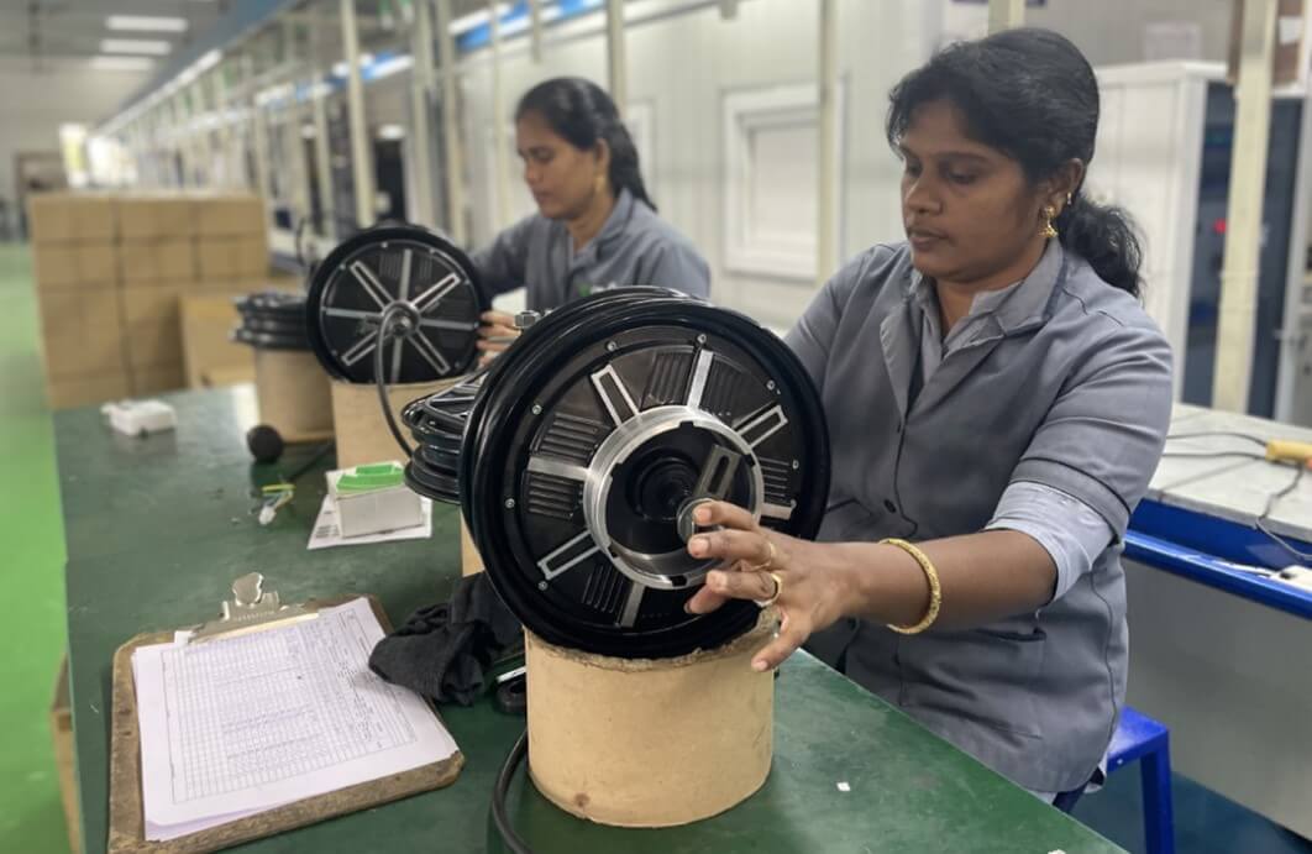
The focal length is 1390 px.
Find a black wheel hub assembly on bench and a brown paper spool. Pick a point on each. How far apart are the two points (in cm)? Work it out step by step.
Black wheel hub assembly on bench: at (625, 465), depth ≈ 93.6 cm
Brown paper spool: at (650, 731), depth ≈ 97.0 cm
Difference across the image ≈ 18.8 cm
Depth difference = 97.0 − 93.6 = 3.4 cm
Total distance = √(difference across the image² + depth difference²) = √(18.8² + 3.4²) = 19.1 cm
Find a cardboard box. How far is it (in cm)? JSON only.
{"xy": [213, 342], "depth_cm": 364.2}
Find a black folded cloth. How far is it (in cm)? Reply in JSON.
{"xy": [449, 644], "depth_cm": 116.4}
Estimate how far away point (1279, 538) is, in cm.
141.4
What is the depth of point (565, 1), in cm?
383.3
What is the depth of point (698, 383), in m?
0.960
